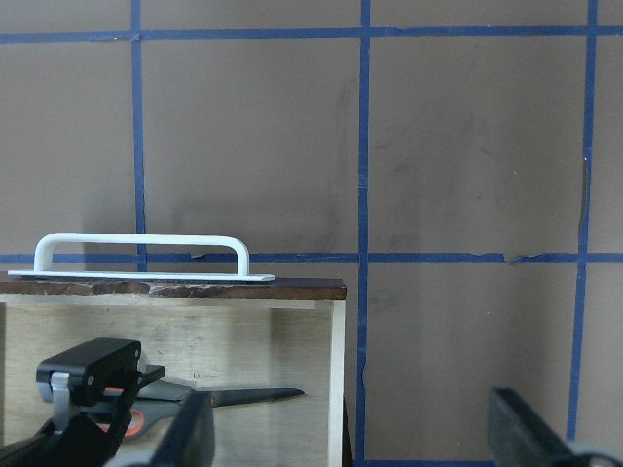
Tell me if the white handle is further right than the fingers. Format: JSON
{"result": false}
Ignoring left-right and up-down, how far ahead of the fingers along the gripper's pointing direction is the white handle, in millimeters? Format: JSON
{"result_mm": 196}
